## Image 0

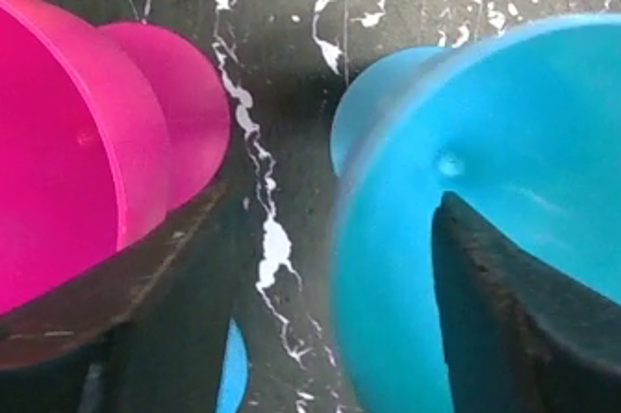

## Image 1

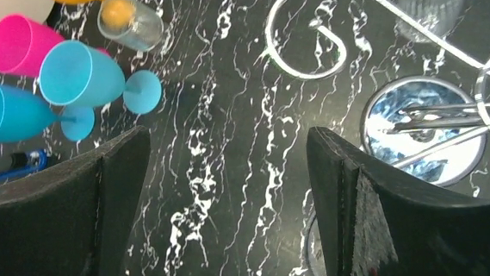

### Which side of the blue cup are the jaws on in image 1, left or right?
right

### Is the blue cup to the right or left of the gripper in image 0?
right

